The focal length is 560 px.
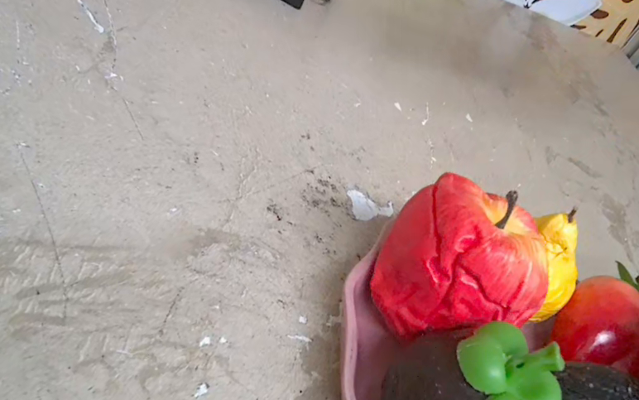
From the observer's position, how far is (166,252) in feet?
0.799

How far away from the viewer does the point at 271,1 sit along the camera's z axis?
1.368ft

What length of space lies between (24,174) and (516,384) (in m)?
0.206

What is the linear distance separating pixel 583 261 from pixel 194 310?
0.283 metres

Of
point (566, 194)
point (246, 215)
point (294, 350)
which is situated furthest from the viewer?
point (566, 194)

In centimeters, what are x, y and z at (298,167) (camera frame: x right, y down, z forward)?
(-1.0, -1.5, 31.4)

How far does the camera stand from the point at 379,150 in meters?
0.357

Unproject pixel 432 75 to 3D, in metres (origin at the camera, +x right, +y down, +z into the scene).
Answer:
(0.094, -0.091, 0.456)

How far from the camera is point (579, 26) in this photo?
77.2 centimetres

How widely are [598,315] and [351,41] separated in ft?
0.854

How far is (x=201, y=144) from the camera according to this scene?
29.5cm

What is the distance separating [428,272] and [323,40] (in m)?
0.240

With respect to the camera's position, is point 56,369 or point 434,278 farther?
point 434,278

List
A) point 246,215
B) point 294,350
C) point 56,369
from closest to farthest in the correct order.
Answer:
point 56,369 < point 294,350 < point 246,215

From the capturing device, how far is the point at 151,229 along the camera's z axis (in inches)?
9.78

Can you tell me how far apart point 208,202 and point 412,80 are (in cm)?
22.4

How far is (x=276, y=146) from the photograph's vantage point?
317mm

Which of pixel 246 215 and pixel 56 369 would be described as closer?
pixel 56 369

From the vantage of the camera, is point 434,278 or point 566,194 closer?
point 434,278

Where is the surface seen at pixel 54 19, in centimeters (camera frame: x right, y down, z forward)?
(-13.1, -8.2, 30.8)

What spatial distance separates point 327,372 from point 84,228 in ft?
0.372

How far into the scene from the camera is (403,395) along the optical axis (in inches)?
7.53

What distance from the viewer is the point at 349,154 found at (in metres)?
0.343
